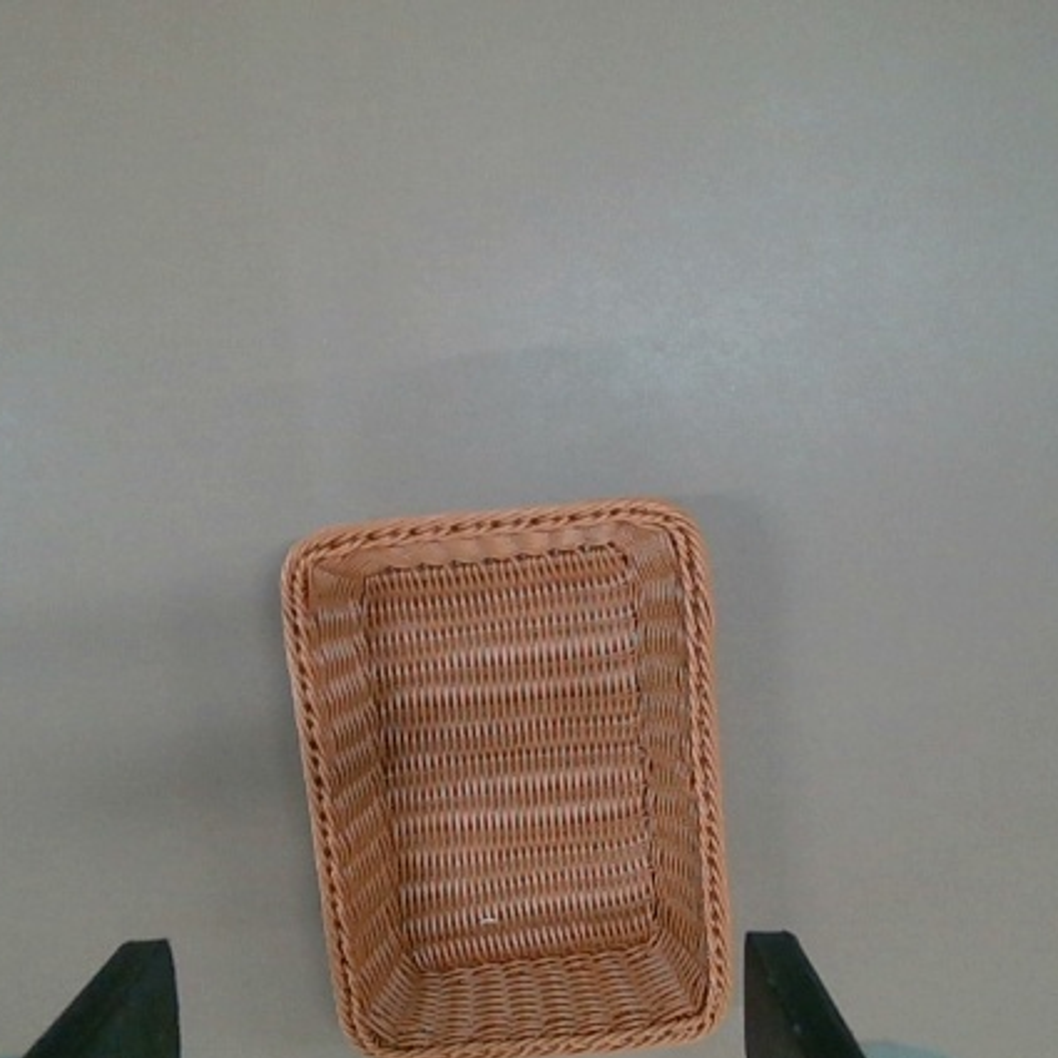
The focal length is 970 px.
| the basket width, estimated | 24.0 centimetres |
